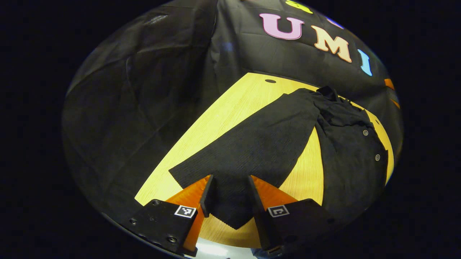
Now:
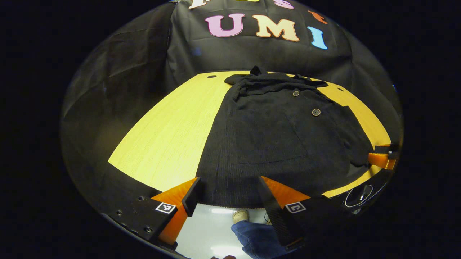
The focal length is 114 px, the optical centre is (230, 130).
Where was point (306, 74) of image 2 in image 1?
[350, 97]
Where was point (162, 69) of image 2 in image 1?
[203, 58]
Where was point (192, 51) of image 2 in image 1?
[240, 45]
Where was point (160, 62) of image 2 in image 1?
[201, 49]
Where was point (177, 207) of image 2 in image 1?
on the gripper
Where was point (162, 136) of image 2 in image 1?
hidden
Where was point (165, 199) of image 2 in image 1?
on the gripper
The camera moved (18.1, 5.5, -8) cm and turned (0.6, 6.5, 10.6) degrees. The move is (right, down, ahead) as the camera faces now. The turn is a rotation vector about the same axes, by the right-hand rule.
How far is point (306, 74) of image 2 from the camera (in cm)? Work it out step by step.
In image 1: (350, 97)
Lens distortion: too large to triangulate
Depth ≈ 62.4 cm
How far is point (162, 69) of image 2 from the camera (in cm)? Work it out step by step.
In image 1: (203, 58)
Lens distortion: too large to triangulate
Depth ≈ 61.9 cm
